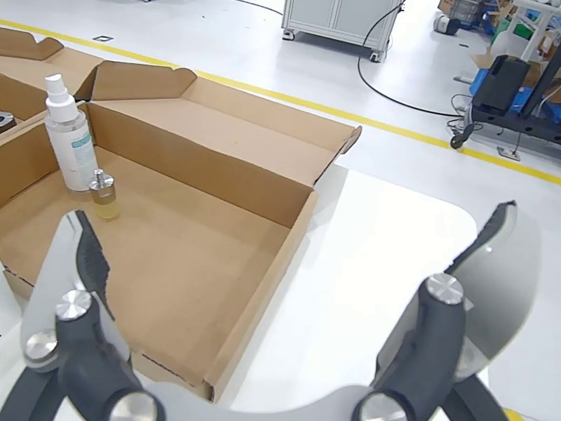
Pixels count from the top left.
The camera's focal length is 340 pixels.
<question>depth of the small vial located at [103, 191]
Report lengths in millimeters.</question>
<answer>355 millimeters</answer>
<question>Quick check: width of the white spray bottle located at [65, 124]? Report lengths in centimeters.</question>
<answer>4.0 centimeters</answer>
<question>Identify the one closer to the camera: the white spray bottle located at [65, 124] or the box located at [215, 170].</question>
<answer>the white spray bottle</answer>
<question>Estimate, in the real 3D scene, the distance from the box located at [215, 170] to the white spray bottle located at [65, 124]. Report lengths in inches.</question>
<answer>6.5 inches</answer>
